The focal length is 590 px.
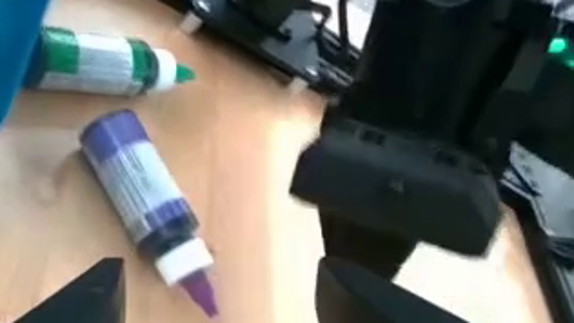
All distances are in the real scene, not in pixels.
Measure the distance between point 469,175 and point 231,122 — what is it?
266 mm

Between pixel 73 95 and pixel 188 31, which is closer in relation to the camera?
pixel 73 95

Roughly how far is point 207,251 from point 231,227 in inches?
1.15

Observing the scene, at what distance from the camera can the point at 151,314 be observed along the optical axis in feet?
0.97

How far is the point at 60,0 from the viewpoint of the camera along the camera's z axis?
1.242 feet

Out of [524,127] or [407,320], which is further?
[524,127]

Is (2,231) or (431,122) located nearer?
(431,122)

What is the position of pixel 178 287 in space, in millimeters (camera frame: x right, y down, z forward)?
(-60, 69, 317)

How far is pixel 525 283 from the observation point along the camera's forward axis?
1.965ft

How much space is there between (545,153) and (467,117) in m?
0.04

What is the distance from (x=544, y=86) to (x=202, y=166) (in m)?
0.21

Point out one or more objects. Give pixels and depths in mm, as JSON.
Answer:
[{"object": "purple-capped bottle", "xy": [146, 205], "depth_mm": 299}, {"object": "green-capped bottle", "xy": [104, 60], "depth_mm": 330}]

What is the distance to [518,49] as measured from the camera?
0.748 feet

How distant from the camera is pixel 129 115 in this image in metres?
0.32

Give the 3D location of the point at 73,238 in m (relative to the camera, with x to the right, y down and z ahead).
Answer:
(-0.110, 0.040, 0.288)

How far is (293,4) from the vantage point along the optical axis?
0.48 meters

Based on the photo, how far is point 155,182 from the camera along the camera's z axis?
0.30m

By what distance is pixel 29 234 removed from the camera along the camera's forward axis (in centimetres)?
27.1
